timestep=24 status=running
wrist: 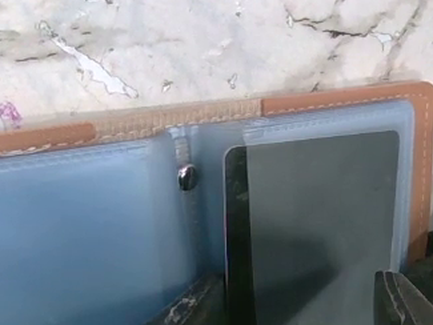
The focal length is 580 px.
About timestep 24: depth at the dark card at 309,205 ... 6 inches
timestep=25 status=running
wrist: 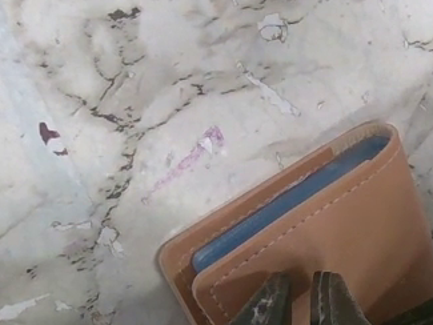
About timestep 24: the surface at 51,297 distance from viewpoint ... 5 inches
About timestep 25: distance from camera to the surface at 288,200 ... 6 inches
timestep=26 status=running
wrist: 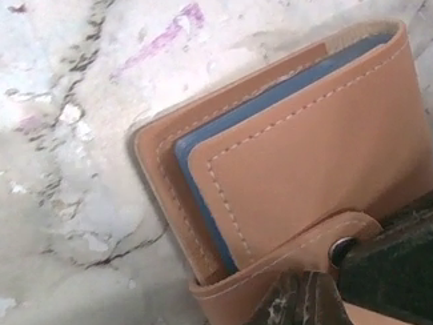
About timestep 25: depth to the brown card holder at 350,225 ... 6 inches
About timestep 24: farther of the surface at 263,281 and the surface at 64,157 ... the surface at 263,281
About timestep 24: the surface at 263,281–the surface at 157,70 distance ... 2 inches
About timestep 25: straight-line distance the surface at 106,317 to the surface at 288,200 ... 2 inches
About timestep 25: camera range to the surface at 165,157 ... 6 inches
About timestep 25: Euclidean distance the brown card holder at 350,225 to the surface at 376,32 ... 2 inches
